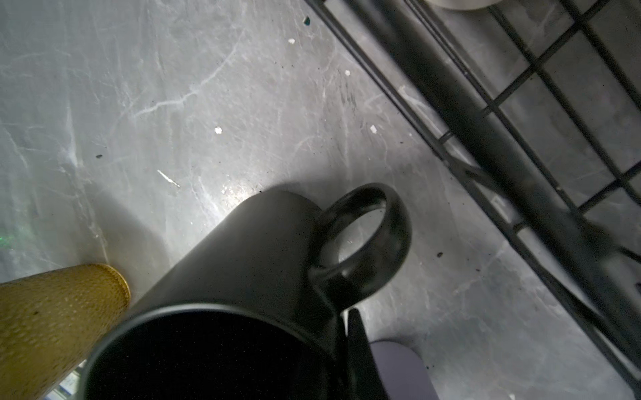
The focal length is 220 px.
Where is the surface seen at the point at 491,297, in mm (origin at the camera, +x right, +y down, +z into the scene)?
(110, 70, 160)

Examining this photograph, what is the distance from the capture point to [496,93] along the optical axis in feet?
0.436

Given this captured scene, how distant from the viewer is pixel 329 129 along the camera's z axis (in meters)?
0.147

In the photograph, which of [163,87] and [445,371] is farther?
[445,371]

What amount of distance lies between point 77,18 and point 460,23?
241mm

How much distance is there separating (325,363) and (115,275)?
20.4cm

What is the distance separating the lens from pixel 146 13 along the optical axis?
14.3 cm

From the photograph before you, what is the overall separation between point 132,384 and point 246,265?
0.050 m

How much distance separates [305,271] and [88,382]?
0.063m

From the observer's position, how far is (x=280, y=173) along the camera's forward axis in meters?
0.154

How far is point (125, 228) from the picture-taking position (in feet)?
0.562

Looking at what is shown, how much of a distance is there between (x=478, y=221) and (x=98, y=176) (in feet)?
0.893

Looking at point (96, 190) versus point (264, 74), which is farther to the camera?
point (96, 190)

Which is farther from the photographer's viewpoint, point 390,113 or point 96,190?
point 96,190

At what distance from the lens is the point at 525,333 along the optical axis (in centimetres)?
16.3

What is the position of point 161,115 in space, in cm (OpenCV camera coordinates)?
(-12.0, -5.0, 15.4)

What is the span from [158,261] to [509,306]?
10.34 inches

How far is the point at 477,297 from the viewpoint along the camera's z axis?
16.0cm

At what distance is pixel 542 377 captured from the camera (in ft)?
0.551

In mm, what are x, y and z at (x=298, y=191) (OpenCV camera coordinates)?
(-25, -1, 155)

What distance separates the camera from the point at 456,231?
6.03 inches
